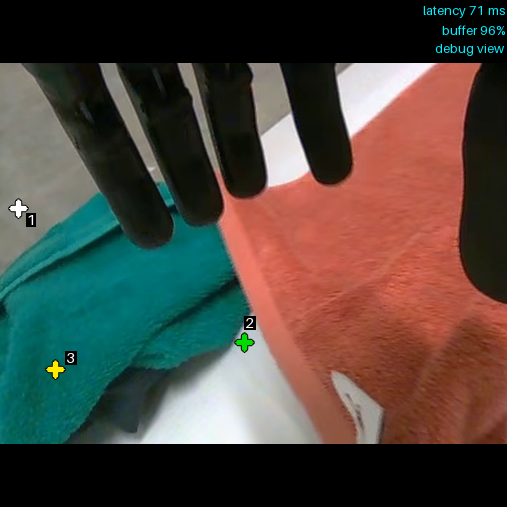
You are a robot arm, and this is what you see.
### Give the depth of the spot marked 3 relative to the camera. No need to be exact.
Roughly 29 centimetres.

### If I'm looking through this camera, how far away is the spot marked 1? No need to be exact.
Roughly 67 centimetres.

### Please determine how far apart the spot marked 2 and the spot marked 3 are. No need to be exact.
Roughly 11 centimetres.

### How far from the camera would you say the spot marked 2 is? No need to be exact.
Roughly 32 centimetres.

